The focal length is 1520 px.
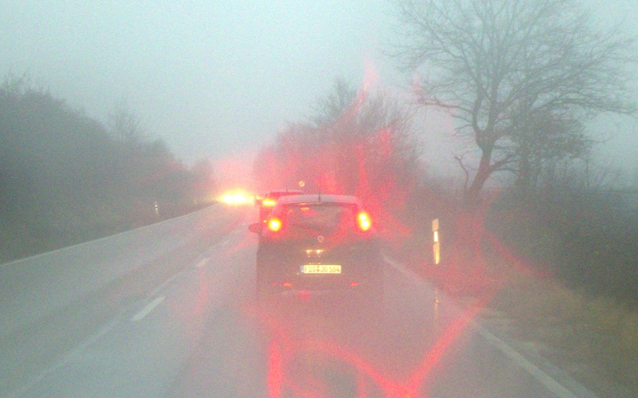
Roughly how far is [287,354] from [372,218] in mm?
1978

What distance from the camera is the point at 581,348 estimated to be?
14.1 meters

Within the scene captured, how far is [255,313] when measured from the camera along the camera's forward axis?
18042mm

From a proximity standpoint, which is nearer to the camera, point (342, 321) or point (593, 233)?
point (342, 321)

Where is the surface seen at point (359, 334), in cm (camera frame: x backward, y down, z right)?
(-1865, 166, 50)

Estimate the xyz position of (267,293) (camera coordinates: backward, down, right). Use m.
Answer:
(-18.70, 1.15, -0.63)

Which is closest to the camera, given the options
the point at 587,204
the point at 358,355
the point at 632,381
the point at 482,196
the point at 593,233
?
the point at 632,381

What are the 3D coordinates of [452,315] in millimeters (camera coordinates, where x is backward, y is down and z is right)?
(-28992, 2224, 2554)

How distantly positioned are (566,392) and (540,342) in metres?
3.57

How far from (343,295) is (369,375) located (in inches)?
40.7

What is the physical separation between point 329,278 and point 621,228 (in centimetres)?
1481

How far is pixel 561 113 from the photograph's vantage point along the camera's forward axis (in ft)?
170

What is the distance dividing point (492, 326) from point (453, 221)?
11439 millimetres

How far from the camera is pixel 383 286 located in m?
18.6

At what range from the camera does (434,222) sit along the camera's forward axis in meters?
29.1

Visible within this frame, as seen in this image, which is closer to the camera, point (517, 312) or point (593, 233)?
point (517, 312)

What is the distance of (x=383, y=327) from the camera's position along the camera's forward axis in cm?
1854

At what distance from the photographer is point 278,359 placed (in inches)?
737

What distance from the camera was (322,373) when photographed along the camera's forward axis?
18605mm

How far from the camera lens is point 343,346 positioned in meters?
18.6

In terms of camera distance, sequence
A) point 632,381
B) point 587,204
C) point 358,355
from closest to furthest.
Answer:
point 632,381 → point 358,355 → point 587,204

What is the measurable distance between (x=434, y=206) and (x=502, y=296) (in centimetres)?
795

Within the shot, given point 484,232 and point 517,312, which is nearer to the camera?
point 517,312
